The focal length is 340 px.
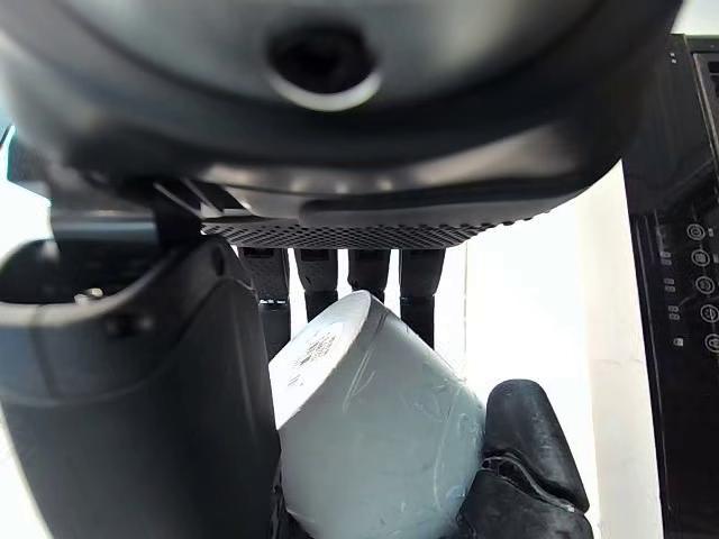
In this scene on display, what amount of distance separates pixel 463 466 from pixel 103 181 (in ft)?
0.317

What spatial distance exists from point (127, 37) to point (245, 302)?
4.0cm

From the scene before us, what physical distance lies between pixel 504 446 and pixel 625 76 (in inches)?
3.39

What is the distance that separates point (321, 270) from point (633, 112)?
0.103 m

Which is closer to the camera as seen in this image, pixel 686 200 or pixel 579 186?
pixel 579 186

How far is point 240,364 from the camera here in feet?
0.195

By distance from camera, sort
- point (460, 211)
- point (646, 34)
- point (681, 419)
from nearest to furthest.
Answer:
point (646, 34) < point (460, 211) < point (681, 419)

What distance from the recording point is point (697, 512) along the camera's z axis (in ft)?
0.687

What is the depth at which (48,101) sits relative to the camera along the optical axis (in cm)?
4.2

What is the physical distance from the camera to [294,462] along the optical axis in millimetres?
77

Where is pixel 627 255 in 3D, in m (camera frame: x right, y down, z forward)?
(0.199, -0.020, 0.249)

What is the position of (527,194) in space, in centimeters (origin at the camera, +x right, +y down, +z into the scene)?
(3.0, -1.6, 6.0)

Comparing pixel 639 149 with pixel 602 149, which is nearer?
pixel 602 149

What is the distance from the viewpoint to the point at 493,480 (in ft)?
0.291

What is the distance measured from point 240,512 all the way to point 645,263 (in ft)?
0.987

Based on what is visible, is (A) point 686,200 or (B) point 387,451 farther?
(A) point 686,200

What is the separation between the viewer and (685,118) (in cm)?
27.4

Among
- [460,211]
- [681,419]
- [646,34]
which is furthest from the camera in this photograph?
[681,419]

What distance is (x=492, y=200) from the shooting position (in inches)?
2.38

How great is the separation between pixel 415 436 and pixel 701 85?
0.405m

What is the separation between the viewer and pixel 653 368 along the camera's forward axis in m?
0.231

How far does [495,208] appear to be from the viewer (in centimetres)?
6.3

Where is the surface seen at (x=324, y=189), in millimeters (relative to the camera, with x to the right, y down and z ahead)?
(-6, -16, 57)
